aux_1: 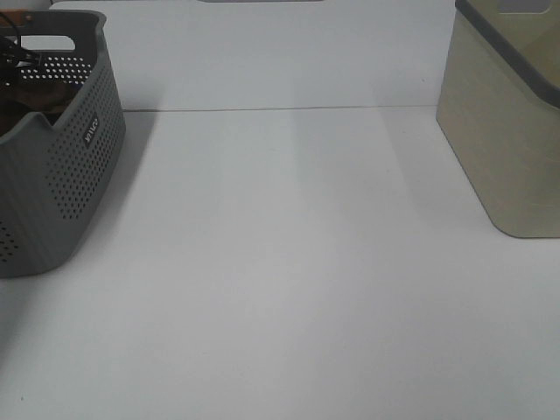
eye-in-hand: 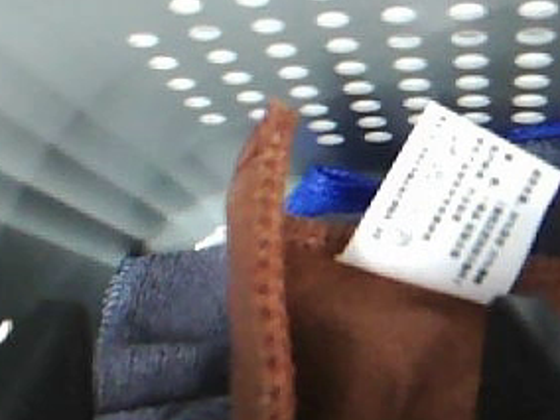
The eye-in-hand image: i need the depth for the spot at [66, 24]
approx. 146 millimetres

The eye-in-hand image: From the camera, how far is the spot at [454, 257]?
approx. 166 millimetres

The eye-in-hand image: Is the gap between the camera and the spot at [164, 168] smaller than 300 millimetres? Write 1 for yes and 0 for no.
1

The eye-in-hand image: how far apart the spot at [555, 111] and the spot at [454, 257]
approx. 36 millimetres

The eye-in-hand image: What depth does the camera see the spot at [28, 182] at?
approx. 185 millimetres

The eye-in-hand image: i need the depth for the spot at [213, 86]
approx. 177 millimetres

